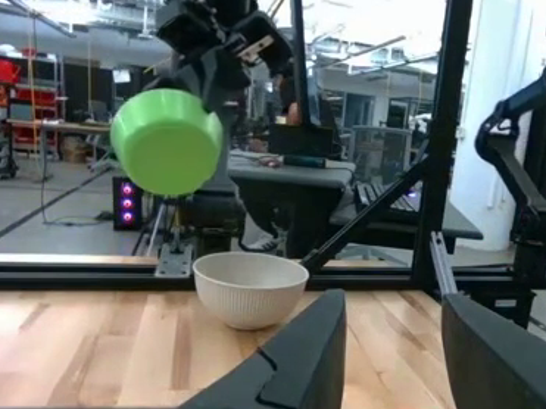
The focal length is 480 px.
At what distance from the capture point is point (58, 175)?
488.9 cm

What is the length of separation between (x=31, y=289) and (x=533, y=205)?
0.84m

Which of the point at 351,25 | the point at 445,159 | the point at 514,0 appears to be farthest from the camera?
the point at 351,25

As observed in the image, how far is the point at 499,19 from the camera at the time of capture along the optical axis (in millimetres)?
3498

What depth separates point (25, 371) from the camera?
20.22 inches

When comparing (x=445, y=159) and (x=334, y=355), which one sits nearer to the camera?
(x=334, y=355)

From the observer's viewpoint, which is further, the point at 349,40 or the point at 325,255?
the point at 349,40

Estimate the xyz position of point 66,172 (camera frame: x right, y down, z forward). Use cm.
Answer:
(-190.7, -28.9, 488.1)

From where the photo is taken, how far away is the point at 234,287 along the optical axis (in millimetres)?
579

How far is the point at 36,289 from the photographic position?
0.74 meters

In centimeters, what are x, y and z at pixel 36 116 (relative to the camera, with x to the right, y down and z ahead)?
(-205.1, -76.3, 462.2)

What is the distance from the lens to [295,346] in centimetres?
7.6

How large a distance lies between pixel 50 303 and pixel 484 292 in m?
0.71

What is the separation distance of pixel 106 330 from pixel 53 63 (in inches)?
178.62

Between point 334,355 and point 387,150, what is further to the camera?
point 387,150

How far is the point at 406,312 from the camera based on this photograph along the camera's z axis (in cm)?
71.5

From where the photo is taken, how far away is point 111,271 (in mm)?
788

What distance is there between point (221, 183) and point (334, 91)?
4.04 metres

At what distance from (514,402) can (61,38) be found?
508.6 cm

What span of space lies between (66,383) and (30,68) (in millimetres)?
4672

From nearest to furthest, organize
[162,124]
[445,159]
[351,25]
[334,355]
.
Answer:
[334,355] → [162,124] → [445,159] → [351,25]

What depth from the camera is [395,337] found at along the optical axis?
0.63 metres

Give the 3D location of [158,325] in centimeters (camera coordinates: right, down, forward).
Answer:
(-14.3, 15.5, 63.0)
